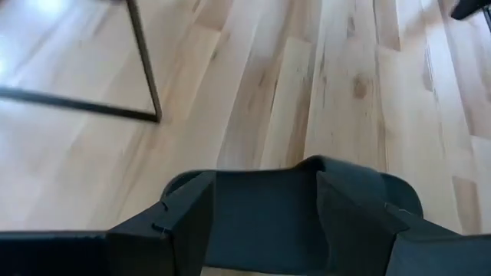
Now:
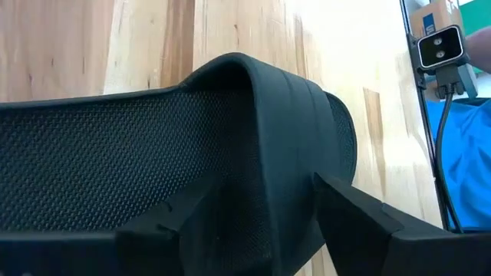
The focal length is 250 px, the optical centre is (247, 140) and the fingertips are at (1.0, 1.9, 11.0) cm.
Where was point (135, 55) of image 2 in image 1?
[275, 149]
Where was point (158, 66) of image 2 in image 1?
[285, 153]
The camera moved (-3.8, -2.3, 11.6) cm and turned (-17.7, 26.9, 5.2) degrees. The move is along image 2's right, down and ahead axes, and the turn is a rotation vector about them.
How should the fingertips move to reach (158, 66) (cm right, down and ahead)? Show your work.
Match in image 1: (285, 153)
Lens distortion: small
With the camera's turn undone = (285, 153) rotated by (17.7, -26.9, -5.2) degrees = (160, 74)
Parallax in y = 74 - 66 = 8 px, too small to triangulate
Estimated depth: about 14.0 cm
Right of the camera = (x - centre x) * depth / focal length = (158 - 247) * 14.0 / 250 = -5.0 cm
Down from the camera = (y - centre y) * depth / focal length = (66 - 140) * 14.0 / 250 = -4.1 cm
From the fingertips = (right, down, depth) - fingertips = (-5.0, -4.1, 14.0) - (1.0, 1.9, 11.0) = (-6.0, -6.0, 3.0) cm
Between the fingers? no
